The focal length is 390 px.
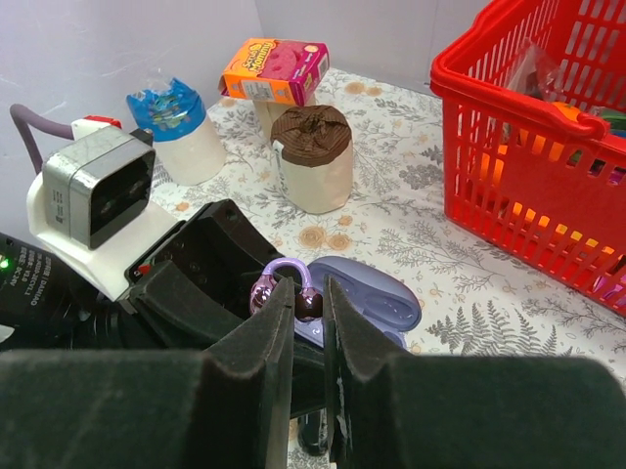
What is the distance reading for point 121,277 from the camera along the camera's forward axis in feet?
0.584

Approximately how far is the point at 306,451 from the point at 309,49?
0.544 meters

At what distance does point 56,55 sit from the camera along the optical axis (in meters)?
0.576

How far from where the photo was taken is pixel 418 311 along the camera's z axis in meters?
0.185

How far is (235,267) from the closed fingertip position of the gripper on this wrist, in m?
0.080

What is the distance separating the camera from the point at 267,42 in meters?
0.610

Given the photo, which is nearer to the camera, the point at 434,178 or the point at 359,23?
the point at 434,178

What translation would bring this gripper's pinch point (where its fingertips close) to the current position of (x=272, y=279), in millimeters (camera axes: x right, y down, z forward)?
(-15, -3, 6)

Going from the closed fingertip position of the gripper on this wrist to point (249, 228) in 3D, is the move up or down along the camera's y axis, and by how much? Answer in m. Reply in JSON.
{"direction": "up", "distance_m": 0.025}

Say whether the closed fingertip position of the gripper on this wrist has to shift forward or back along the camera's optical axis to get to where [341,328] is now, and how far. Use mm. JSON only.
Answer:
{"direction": "back", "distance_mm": 56}

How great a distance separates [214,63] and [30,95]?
1.176 ft

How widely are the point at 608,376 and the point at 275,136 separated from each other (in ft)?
1.716

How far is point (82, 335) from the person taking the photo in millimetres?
218

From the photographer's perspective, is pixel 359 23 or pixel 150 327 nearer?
pixel 150 327

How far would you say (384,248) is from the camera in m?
0.537

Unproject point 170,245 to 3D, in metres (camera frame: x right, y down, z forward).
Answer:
(-0.070, 0.003, 0.189)

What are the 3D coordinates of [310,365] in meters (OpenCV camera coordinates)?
(-0.001, 0.059, 0.177)

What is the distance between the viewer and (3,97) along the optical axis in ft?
1.791

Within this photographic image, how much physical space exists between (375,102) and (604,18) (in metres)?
0.348

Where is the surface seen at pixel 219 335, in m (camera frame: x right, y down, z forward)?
(-0.042, 0.043, 0.170)

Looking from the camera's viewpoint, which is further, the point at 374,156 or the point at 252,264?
the point at 374,156

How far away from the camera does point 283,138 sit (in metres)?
0.515

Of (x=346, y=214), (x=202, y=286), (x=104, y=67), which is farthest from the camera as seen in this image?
(x=104, y=67)

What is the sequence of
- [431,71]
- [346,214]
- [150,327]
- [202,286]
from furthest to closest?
[346,214], [431,71], [202,286], [150,327]

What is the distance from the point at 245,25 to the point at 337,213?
530 mm

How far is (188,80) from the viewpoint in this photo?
0.778 metres

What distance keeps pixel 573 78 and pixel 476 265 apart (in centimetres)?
31.4
